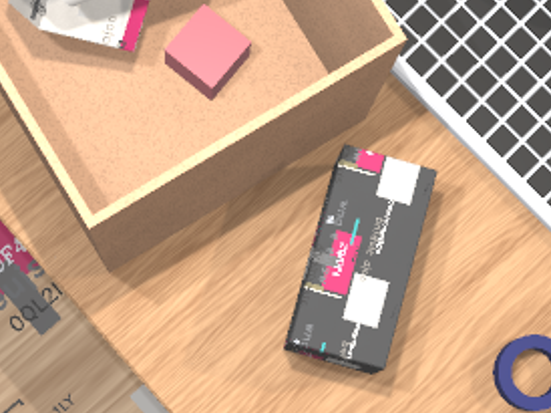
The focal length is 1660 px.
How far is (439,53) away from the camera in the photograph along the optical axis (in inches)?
43.60

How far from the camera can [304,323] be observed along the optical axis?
1.02 meters

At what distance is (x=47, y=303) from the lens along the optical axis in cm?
169.6

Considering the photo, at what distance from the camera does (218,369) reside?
1086 millimetres
